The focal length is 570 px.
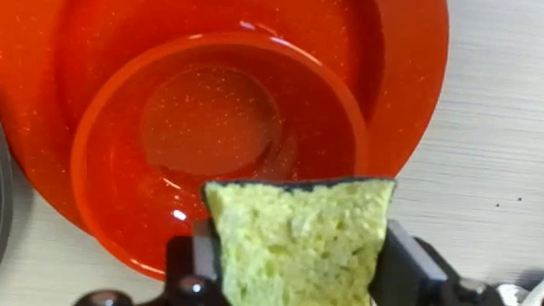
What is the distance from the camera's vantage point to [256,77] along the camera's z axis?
13.46 inches

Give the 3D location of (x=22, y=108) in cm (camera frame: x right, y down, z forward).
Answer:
(-14.6, -2.7, 31.9)

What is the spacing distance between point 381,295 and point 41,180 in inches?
9.97

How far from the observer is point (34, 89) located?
31.6 centimetres

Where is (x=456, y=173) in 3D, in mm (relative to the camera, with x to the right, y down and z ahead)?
(123, 15, 408)

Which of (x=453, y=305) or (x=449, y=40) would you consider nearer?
(x=453, y=305)

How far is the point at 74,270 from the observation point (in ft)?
1.310

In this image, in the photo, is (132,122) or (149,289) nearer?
(132,122)

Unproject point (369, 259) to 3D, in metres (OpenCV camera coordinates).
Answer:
(0.027, 0.030, 0.162)

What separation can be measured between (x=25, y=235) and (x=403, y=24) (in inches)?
10.99

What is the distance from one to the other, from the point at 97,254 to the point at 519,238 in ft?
1.010

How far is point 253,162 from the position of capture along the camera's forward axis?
0.372m

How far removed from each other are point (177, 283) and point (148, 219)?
236 millimetres

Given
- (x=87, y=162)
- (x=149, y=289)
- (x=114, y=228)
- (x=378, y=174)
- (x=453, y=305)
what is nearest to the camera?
(x=453, y=305)

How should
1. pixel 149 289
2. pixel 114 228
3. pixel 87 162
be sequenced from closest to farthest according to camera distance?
pixel 87 162 → pixel 114 228 → pixel 149 289

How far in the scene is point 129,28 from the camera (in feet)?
1.058

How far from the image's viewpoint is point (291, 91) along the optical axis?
1.106ft

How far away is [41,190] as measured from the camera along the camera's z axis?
1.132 feet

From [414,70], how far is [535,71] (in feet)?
0.277

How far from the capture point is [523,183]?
420mm

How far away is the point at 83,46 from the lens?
1.056ft

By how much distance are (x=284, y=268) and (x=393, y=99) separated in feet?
0.711

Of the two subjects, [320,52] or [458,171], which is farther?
[458,171]
